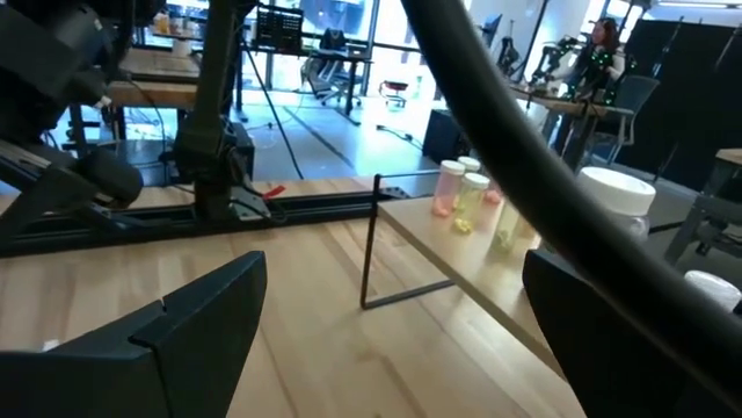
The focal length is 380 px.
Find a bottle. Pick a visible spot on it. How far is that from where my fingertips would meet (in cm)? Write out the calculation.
Where the fingertips would meet: at (405, 269), depth: about 10.9 cm
Bottle: at (475, 184), depth: about 38.7 cm
Forward = object depth - fingertip depth = 38.7 - 10.9 = 27.8 cm
Right of the fingertips: about 10.0 cm
Down from the fingertips: about -4.0 cm
Total distance = sqrt(forward^2 + right^2 + down^2) = sqrt(27.8^2 + 10.0^2 + (-4.0)^2) = 29.8 cm
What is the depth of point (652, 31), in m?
3.88
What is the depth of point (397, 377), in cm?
40.0
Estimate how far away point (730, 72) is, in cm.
347.9
